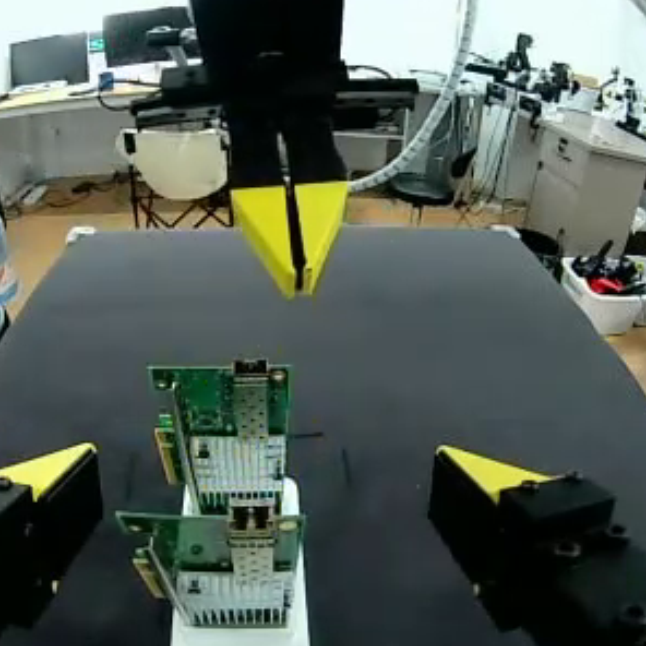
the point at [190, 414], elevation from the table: 12.3 centimetres
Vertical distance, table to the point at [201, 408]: 12.7 centimetres
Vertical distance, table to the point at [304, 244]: 21.7 centimetres
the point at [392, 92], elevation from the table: 26.1 centimetres
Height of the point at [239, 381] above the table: 14.9 centimetres
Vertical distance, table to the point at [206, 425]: 11.5 centimetres
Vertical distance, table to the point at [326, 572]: 0.0 centimetres
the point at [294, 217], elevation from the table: 22.2 centimetres
